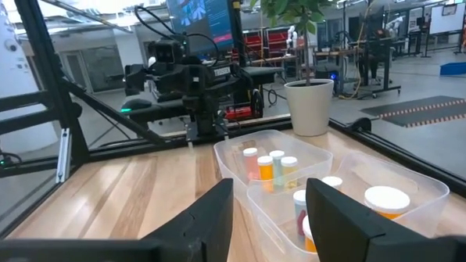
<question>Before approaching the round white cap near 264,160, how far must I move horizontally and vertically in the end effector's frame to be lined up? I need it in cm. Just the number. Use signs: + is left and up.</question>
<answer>(-3.5, -13.3)</answer>
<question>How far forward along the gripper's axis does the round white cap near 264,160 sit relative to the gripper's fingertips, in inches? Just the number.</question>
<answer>12.4</answer>
